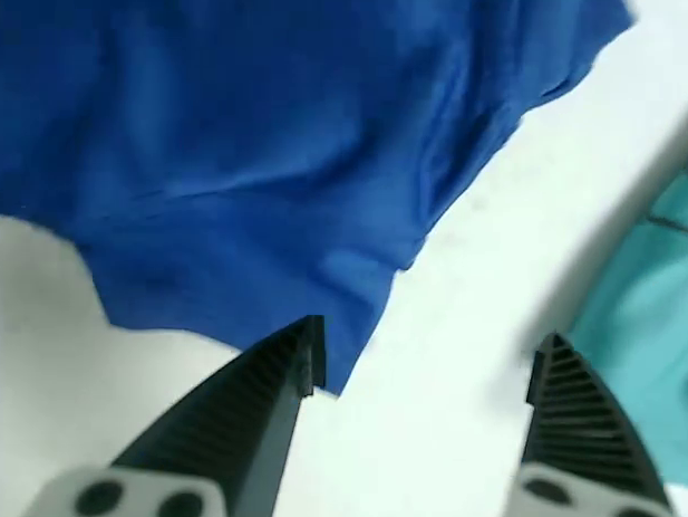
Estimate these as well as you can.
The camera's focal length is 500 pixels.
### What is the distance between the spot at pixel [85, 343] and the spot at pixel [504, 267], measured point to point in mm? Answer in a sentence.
My estimate is 180mm.

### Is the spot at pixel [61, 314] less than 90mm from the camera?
No

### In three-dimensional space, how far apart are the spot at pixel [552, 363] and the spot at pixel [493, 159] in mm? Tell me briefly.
Close to 97mm.

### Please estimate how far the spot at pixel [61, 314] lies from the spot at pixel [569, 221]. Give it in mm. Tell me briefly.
Somewhere around 211mm.

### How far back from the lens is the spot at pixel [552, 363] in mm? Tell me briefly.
110mm, roughly.

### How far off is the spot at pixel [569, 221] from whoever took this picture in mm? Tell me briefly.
Around 193mm.

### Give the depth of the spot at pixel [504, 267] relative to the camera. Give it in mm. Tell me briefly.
Around 201mm.

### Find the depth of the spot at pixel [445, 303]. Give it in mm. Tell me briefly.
207mm, roughly.

